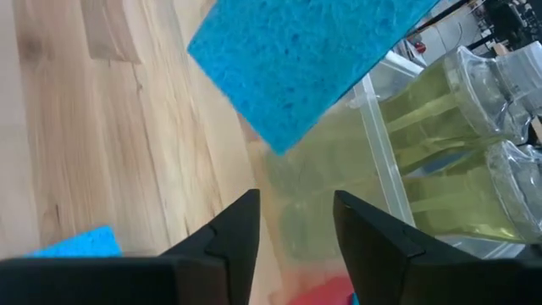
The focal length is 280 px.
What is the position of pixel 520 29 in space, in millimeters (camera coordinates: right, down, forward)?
(2669, -1321, 2908)

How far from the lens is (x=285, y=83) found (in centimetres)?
10.5

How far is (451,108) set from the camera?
176 mm

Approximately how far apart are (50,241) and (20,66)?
0.404ft

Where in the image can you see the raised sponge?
[306, 58]

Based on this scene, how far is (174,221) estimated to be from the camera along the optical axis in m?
0.223

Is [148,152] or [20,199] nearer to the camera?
[20,199]

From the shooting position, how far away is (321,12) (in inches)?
3.82

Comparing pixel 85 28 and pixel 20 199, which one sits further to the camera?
pixel 85 28

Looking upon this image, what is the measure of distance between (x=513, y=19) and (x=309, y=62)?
409.2 cm

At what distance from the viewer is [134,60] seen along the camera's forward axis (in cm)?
24.4

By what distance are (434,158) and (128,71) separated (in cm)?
25.5

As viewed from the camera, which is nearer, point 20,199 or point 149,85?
point 20,199

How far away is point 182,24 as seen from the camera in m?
0.291

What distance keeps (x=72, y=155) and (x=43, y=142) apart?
18 mm

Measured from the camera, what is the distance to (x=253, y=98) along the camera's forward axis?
0.109 m

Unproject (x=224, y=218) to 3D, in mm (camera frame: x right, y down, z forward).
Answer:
(-13, 19, 79)

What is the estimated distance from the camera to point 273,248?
0.894ft
